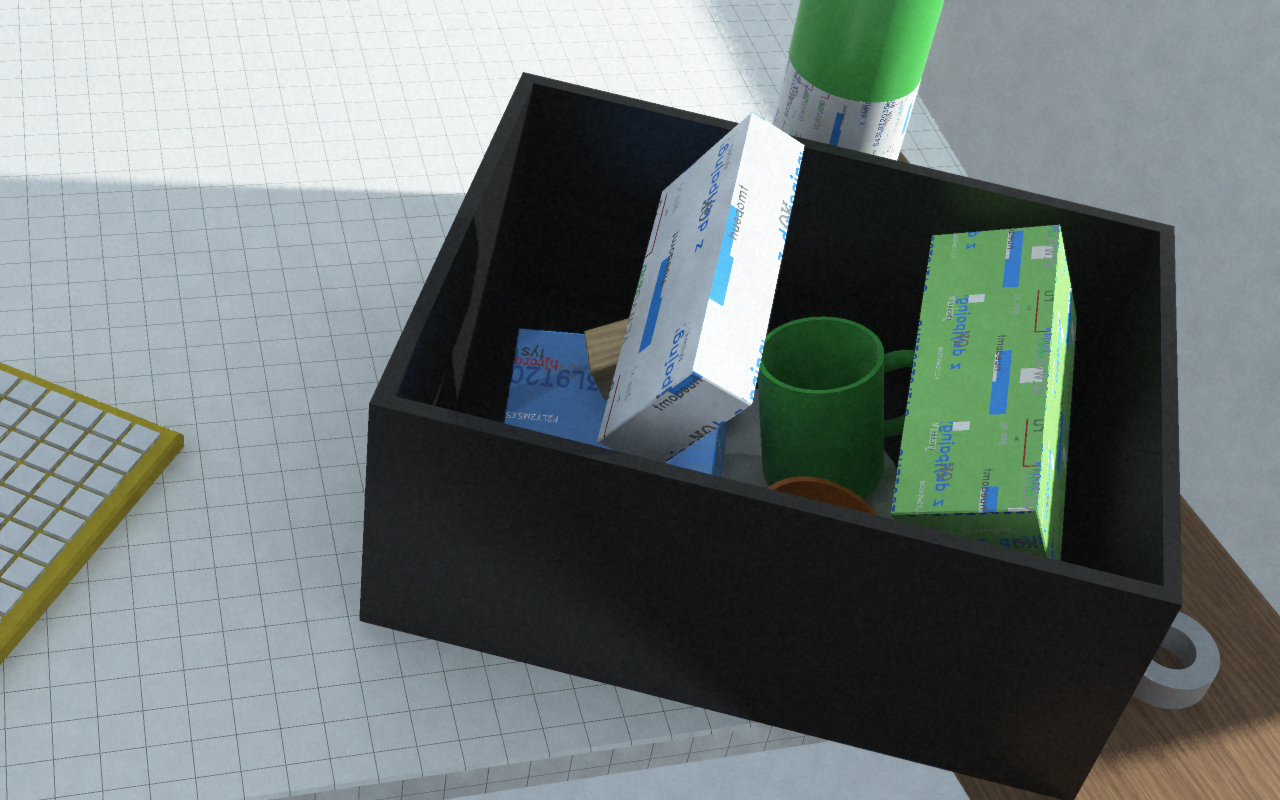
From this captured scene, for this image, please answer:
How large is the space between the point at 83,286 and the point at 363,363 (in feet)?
0.619

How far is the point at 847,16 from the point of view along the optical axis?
43.24 inches

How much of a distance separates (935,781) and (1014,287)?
4.101 ft

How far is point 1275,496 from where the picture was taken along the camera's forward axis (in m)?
1.613

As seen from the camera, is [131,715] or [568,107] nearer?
[131,715]

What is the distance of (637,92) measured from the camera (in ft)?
4.533

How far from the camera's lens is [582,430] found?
0.990m

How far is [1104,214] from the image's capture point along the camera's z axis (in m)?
1.060

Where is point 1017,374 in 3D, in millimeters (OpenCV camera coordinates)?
(198, -13, 940)

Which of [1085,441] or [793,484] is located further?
[1085,441]

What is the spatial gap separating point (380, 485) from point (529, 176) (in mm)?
291

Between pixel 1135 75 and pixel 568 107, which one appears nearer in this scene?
pixel 568 107

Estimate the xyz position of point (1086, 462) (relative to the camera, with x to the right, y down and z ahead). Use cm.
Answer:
(27.5, 3.9, 110.4)

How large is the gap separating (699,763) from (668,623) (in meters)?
1.197

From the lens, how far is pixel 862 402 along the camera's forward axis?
100.0cm

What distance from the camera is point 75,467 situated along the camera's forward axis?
1.015 meters

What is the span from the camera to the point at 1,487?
39.25 inches
